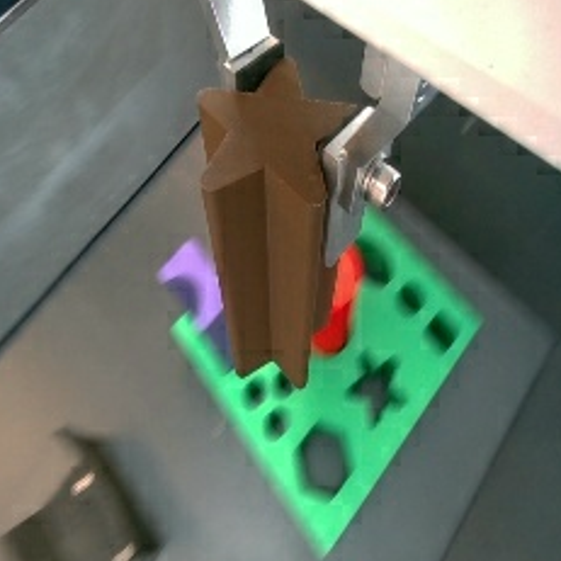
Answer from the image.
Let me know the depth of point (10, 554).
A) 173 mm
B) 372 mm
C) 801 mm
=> B
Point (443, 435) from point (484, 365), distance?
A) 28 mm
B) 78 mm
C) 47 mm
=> B
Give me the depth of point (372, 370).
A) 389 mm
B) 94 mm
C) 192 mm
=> A
